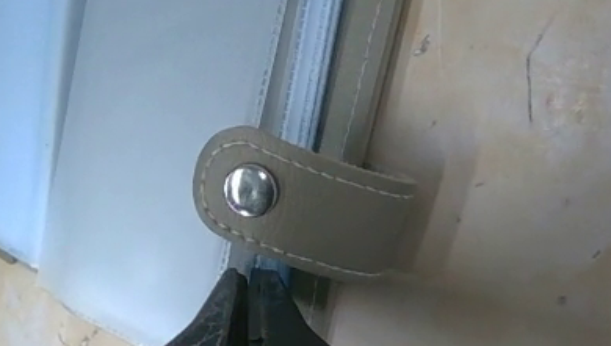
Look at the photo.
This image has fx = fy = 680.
which one is more distant the surface at (43,163) or the snap strap seen at (304,201)
Tell me briefly.
the surface at (43,163)
Is the surface at (497,108) at less than 8.4 cm from the camera? True or false?
False
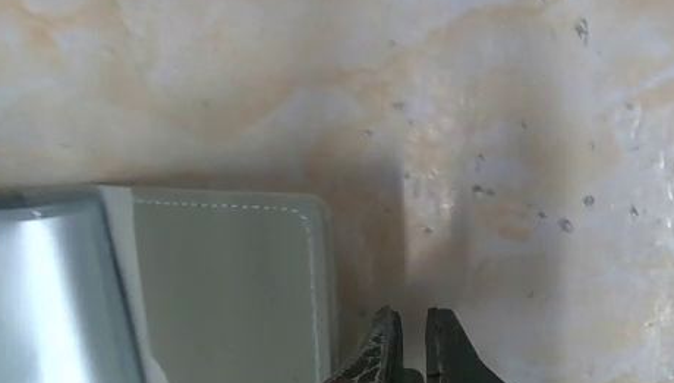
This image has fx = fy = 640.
which one is more distant the surface at (465,107) or the matte grey panel seen at (229,303)
Tell me briefly.
the matte grey panel seen at (229,303)
Is the surface at (664,169) at less than 10 cm from the camera? True or false?
False
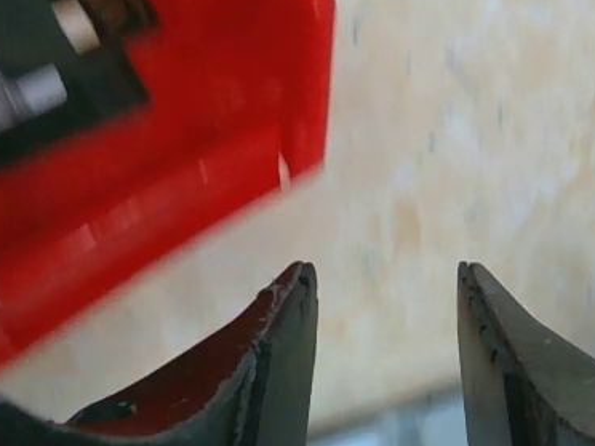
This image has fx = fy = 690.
which one is more distant the surface at (426,347) or the red bin seen at (242,16)
Tell me briefly.
the surface at (426,347)
Is the surface at (109,24) at less than 30 cm from the camera? True or false?
True
